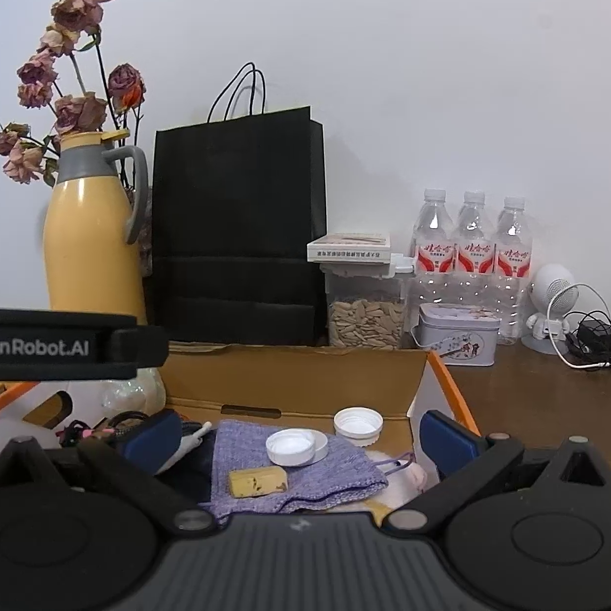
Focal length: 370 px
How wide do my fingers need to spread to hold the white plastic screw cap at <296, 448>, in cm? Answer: approx. 2.9 centimeters
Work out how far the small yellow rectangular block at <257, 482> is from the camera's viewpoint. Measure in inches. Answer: approx. 7.2 inches
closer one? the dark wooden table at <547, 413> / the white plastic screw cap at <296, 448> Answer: the white plastic screw cap
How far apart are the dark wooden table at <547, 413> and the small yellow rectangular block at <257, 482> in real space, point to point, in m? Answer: approx. 0.308 meters
